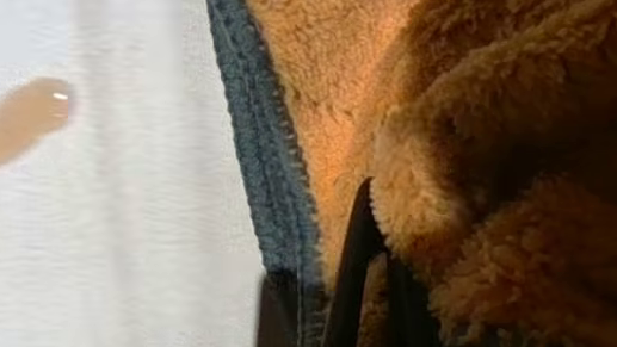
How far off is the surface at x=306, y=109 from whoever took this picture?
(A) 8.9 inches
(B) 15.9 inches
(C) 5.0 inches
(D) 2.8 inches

(C) 5.0 inches

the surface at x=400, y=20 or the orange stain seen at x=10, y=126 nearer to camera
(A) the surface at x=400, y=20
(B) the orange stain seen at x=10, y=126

(A) the surface at x=400, y=20

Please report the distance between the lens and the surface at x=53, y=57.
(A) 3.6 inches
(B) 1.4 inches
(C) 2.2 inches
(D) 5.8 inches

(D) 5.8 inches

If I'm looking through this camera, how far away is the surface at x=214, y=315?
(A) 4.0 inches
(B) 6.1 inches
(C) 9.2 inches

(B) 6.1 inches

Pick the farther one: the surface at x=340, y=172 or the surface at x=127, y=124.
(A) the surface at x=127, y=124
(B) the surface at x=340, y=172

(A) the surface at x=127, y=124

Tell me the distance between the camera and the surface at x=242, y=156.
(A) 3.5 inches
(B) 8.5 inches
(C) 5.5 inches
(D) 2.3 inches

(C) 5.5 inches

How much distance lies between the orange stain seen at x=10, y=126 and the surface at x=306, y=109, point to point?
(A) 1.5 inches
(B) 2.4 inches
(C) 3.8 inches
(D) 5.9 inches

(B) 2.4 inches

